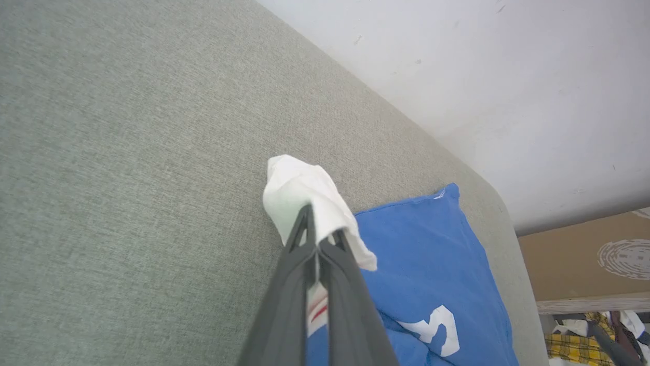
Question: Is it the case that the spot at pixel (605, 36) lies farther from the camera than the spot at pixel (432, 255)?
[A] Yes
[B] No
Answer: A

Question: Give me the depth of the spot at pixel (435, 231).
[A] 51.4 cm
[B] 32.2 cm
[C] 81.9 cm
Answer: B

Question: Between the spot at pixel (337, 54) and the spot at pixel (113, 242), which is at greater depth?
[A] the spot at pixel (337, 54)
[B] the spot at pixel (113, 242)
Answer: A

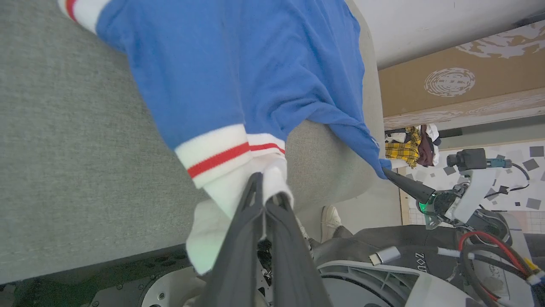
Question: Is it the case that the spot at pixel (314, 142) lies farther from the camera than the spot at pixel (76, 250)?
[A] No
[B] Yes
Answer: B

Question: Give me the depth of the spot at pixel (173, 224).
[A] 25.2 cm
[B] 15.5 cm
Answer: B

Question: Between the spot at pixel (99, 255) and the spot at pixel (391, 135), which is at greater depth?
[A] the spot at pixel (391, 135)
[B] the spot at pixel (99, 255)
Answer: A

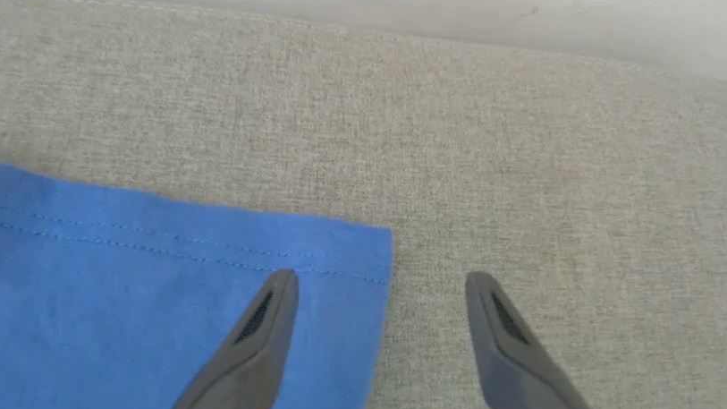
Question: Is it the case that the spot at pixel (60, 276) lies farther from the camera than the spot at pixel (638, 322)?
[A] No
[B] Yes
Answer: A

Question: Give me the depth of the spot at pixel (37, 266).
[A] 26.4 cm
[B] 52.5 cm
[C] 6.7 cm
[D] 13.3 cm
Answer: D

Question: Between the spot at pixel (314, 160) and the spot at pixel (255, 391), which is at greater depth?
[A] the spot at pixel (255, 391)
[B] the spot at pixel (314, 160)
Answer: B

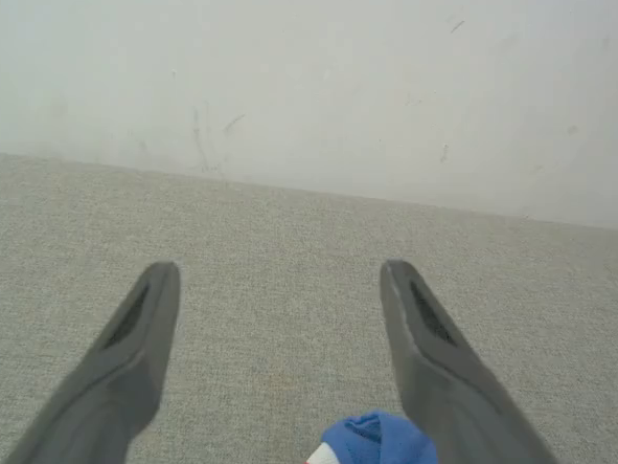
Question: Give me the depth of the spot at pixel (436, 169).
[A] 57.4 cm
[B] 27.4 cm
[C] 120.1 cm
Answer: A

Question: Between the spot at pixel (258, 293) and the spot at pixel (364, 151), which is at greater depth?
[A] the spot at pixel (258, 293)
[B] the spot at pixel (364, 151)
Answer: B

